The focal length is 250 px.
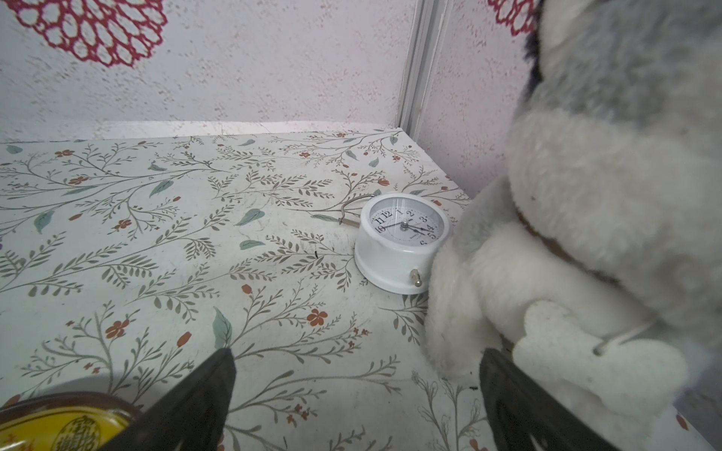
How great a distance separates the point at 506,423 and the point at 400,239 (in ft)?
0.468

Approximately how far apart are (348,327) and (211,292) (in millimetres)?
116

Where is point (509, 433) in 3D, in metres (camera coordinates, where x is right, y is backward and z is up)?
(0.049, -0.081, -0.064)

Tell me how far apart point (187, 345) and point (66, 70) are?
1.409 feet

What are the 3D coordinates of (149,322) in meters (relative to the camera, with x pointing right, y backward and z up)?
(-0.154, -0.186, -0.070)

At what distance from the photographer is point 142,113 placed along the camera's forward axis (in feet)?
1.320

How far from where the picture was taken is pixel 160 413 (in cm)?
6.5

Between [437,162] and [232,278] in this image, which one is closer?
[232,278]

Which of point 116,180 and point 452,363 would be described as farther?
point 116,180

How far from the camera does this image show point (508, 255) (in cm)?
12.7

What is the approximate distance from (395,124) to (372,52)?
0.136 metres

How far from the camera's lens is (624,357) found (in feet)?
0.294

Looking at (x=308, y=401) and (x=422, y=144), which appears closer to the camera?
(x=308, y=401)

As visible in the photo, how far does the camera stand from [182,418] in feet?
0.225

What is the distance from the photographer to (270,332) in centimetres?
19.1

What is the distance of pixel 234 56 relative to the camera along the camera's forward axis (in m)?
0.403

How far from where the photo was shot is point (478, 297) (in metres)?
0.142
